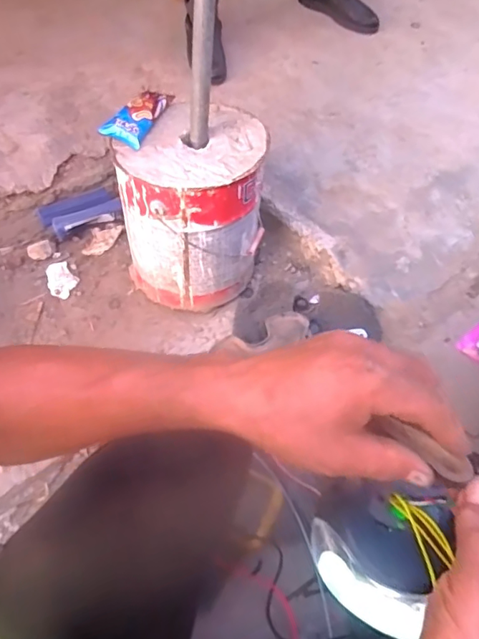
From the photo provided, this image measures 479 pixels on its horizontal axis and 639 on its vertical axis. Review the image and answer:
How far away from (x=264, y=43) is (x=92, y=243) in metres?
0.83

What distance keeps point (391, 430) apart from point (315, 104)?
4.045ft

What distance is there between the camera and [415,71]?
145.3 cm

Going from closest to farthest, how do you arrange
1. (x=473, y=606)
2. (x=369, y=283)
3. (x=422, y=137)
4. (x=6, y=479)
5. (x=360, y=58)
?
(x=473, y=606) < (x=6, y=479) < (x=369, y=283) < (x=422, y=137) < (x=360, y=58)

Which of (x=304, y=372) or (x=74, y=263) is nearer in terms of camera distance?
(x=304, y=372)

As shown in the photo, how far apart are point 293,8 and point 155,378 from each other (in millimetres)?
1582

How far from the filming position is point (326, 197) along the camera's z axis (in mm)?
1164

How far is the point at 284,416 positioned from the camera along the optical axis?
300mm

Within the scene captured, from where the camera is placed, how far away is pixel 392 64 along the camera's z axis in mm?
1462

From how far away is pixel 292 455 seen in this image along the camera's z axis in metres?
0.30

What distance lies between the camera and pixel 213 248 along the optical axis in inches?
36.02

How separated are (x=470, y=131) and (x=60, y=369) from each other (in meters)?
1.36

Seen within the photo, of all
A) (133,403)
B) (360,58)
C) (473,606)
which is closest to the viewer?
(473,606)

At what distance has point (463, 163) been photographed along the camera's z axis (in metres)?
1.26

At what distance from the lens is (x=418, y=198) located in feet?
3.87

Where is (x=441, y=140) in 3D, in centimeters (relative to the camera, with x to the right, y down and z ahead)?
(53.7, -48.1, 129.5)

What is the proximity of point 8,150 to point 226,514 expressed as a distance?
39.56 inches

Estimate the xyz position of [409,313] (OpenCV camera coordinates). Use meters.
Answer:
(0.356, -0.020, 1.082)

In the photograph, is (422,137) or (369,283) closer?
(369,283)

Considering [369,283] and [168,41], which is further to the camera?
[168,41]

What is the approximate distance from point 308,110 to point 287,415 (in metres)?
1.24

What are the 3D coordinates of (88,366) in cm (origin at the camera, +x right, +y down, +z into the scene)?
(-10.6, 3.1, 34.7)

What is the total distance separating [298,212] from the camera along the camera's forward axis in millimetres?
1141
